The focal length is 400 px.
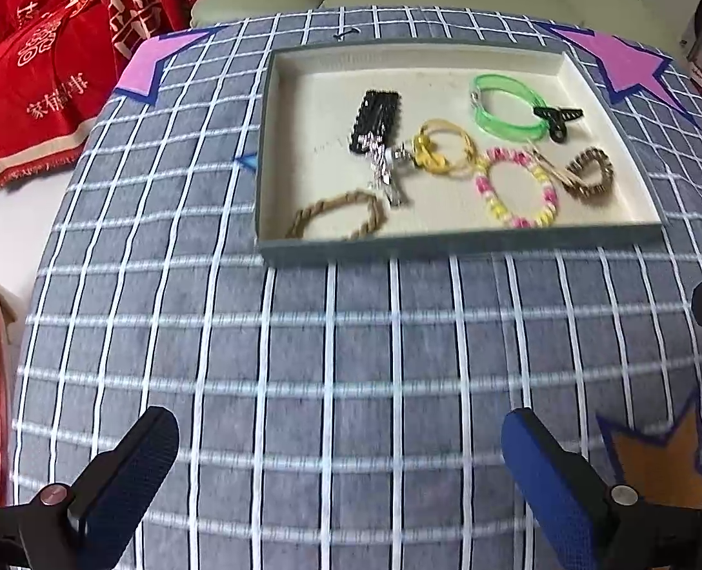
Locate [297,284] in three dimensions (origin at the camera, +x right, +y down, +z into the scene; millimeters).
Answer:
(-34, -1, 254)

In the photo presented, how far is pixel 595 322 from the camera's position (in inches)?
9.20

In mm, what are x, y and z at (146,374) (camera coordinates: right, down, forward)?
(-134, 58, 232)

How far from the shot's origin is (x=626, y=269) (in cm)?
24.9

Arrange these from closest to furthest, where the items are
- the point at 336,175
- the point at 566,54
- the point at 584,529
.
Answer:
1. the point at 584,529
2. the point at 336,175
3. the point at 566,54

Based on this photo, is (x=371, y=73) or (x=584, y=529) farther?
(x=371, y=73)

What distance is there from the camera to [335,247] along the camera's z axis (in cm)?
23.5

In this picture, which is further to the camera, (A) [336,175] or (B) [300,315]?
(A) [336,175]

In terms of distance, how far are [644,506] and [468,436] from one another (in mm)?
158

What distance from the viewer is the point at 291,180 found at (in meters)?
0.28

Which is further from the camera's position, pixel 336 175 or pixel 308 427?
pixel 336 175

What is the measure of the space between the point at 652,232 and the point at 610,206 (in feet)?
0.15

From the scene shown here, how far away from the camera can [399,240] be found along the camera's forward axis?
231 mm

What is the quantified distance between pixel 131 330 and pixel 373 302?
0.17 meters

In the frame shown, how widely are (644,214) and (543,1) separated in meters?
0.66

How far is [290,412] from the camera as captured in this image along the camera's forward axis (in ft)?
0.72

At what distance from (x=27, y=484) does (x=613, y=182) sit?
0.53m

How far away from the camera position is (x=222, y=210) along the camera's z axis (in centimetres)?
28.1

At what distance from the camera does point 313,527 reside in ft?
0.63

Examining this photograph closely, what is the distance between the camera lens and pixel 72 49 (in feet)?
2.28

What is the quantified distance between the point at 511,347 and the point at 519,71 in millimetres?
289

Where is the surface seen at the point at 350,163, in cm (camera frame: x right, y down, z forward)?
(0.0, -9.1, 29.0)

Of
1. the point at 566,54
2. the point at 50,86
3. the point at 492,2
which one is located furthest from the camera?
the point at 50,86
